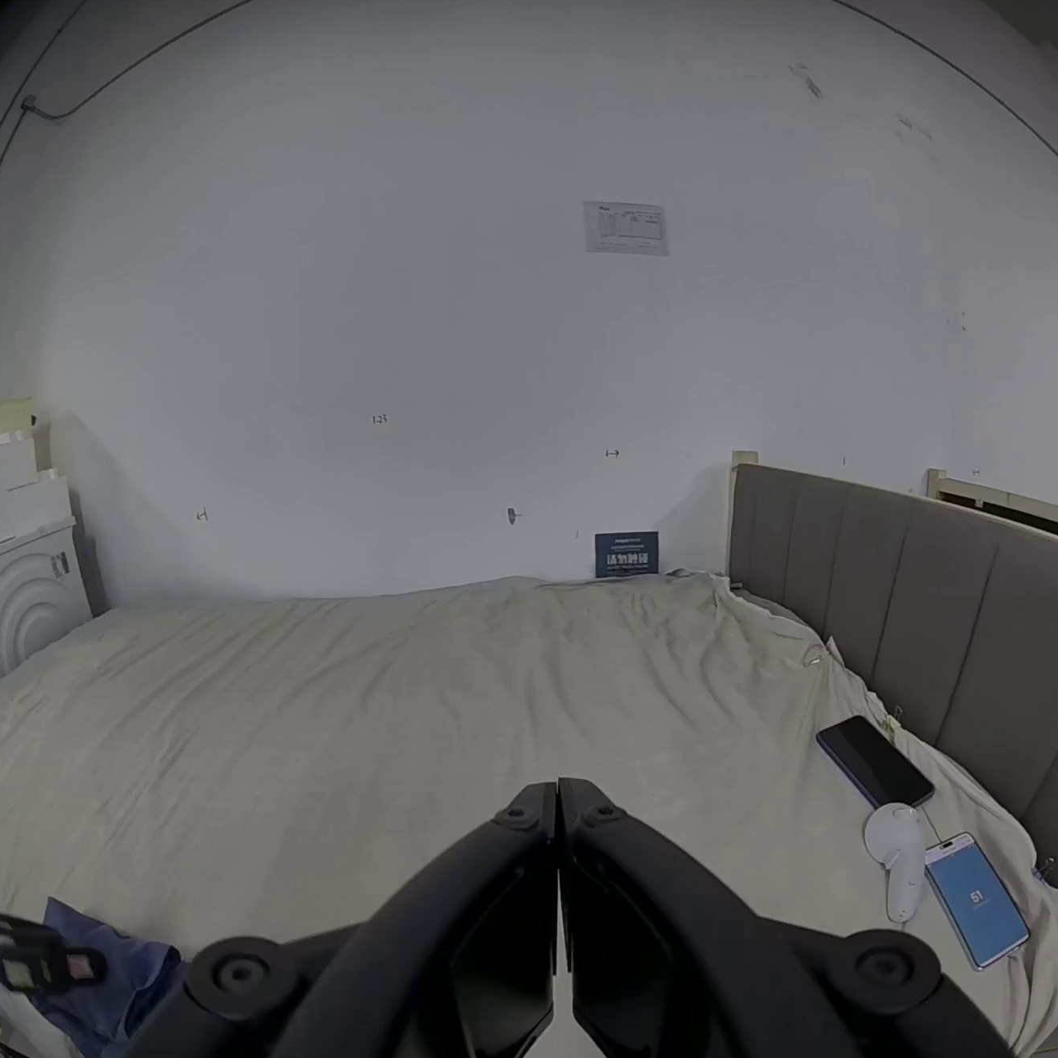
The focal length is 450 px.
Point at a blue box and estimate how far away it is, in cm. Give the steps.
Pixel: (620, 550)
Edges: (596, 555), (657, 553)
Apparent size = √((657 − 596)² + (555 − 553)²) = 61 px
Actual size ≈ 17.4 cm
Distance from the camera = focal length × actual size / apparent size = 450 × 17.4 / 61 = 128.4 cm
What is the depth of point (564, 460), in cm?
116.0
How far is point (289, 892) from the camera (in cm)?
32.3
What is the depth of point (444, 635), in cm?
88.4
